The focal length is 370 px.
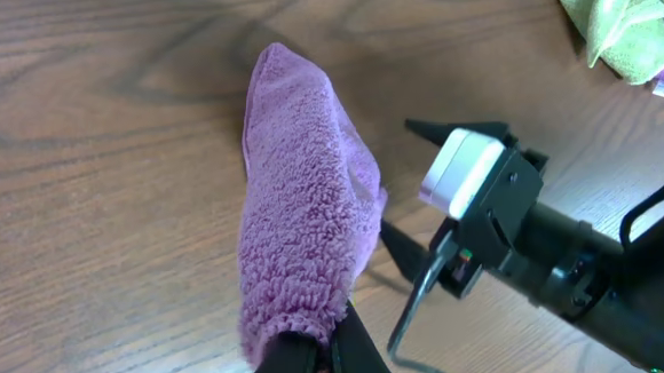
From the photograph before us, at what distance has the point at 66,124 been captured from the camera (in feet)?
0.90

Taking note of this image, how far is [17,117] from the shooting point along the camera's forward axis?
0.26m

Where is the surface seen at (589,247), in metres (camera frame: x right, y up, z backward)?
(0.140, -0.033, -0.205)

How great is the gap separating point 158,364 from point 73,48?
0.25 meters

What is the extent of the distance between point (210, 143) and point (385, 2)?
0.766 ft

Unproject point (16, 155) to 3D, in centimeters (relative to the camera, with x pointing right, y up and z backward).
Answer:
(-22.9, 2.3, -26.1)

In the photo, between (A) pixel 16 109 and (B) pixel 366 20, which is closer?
(A) pixel 16 109

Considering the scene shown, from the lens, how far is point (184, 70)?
0.31m

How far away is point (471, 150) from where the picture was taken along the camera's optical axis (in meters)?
0.17

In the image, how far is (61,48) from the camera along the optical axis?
278 millimetres

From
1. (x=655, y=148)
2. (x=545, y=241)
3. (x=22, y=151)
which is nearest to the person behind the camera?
(x=545, y=241)

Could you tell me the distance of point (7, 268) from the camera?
0.25m

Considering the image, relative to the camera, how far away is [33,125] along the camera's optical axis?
0.875 ft

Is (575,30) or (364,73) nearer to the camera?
(364,73)

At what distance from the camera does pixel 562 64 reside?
46.7 centimetres

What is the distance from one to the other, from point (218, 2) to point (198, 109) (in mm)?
99

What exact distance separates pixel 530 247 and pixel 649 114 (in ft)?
1.52

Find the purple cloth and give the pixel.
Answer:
[295,216]
